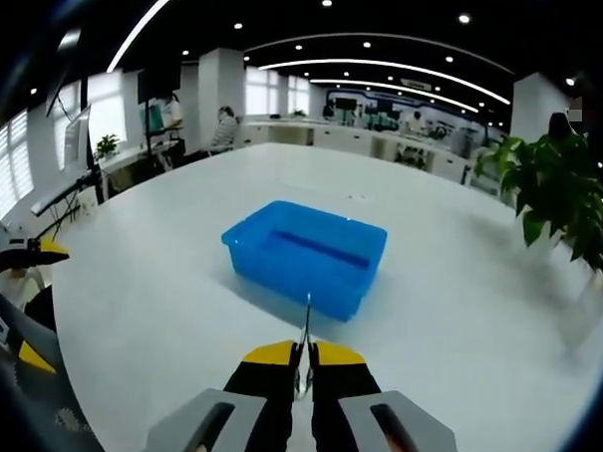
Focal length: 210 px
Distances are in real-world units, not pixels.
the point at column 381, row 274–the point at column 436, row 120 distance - 514cm
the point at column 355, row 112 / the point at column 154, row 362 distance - 552cm
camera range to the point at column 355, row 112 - 455cm
